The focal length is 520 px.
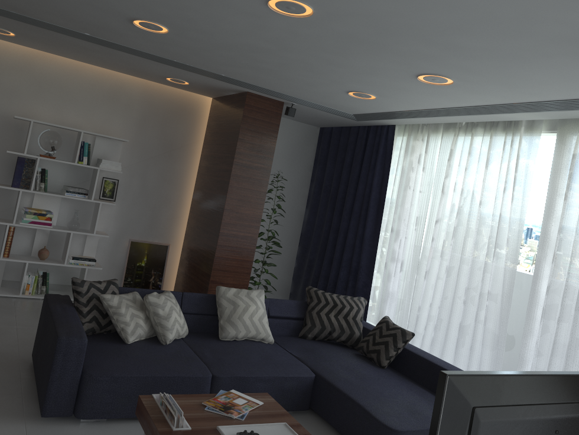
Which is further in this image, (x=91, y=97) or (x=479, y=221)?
(x=91, y=97)

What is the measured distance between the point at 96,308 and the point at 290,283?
3.71 m

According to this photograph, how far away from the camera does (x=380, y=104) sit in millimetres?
4813

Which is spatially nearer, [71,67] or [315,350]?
[315,350]

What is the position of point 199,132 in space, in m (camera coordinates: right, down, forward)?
(-1.12, -1.05, 6.43)

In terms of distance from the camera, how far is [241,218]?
18.4ft

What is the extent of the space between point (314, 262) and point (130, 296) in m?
3.23

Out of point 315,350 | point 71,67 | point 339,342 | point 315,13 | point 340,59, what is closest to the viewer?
point 315,13

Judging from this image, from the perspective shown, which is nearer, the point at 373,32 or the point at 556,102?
the point at 373,32

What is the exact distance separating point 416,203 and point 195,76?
2.63m

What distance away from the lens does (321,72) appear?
4019 millimetres

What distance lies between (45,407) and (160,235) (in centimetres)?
337

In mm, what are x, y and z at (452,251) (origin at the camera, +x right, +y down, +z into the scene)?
(1522, 311, 4942)

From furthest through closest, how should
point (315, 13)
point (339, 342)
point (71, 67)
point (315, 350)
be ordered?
point (71, 67)
point (339, 342)
point (315, 350)
point (315, 13)

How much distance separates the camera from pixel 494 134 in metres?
4.68

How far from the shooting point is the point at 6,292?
5.44 metres

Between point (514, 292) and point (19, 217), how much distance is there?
16.2ft

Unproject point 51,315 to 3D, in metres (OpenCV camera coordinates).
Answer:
(-1.57, 0.64, 3.50)

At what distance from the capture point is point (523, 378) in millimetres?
1115

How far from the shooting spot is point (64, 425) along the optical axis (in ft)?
10.3

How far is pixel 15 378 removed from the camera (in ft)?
11.9

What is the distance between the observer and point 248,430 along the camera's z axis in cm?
277

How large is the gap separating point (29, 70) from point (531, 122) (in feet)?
16.4
